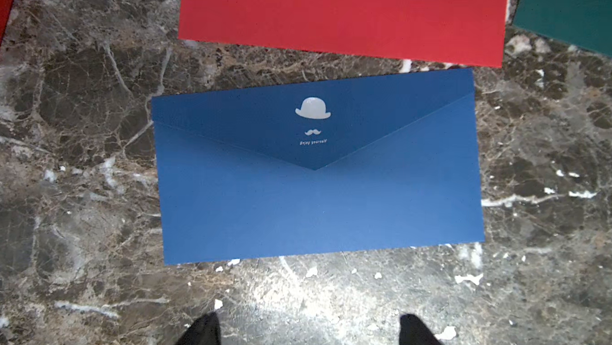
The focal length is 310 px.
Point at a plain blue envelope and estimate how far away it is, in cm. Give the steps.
Position in the image: (334, 166)
Endpoints: (158, 180), (477, 154)
Size in pixels = √((477 - 158)² + (180 - 154)²) = 320 px
Physical size ≈ 21.9 cm
Distance from the camera = focal length · physical size / size in pixels = 310 · 21.9 / 320 = 21.2 cm
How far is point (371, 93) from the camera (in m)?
0.207
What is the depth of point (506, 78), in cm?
20.5
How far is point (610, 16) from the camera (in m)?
0.201
